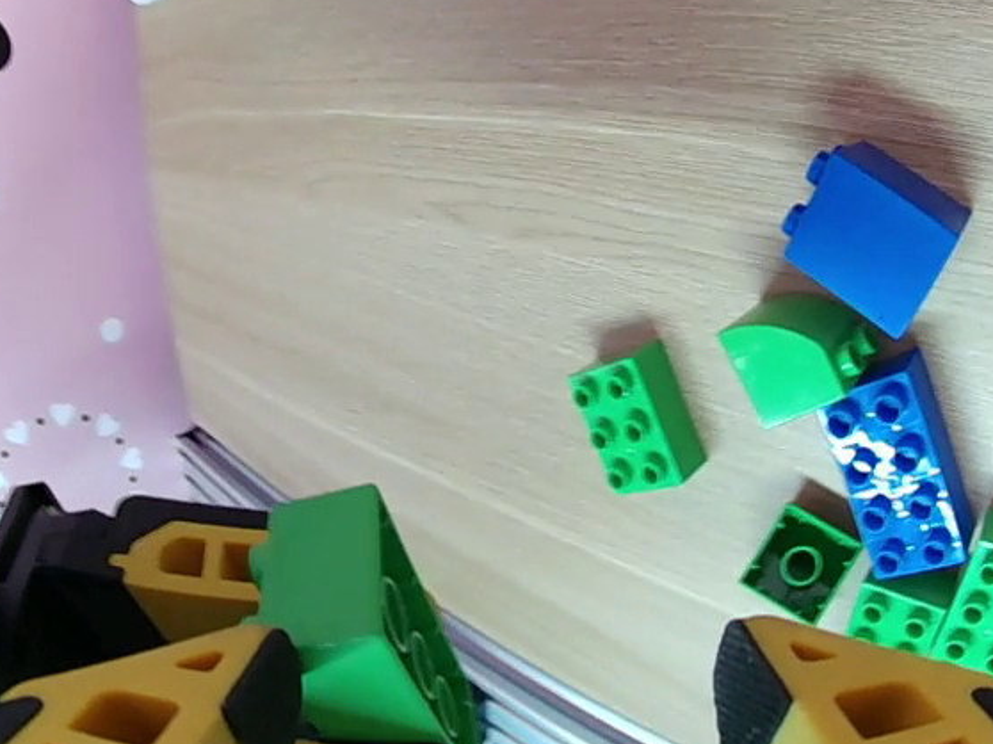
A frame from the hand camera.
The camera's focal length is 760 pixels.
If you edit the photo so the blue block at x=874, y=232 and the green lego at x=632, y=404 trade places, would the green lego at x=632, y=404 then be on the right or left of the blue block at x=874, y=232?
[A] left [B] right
B
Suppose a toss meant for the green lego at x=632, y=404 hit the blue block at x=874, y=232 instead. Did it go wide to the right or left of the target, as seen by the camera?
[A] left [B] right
B
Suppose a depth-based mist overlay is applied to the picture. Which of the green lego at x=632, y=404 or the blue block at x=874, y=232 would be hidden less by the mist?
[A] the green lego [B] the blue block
B
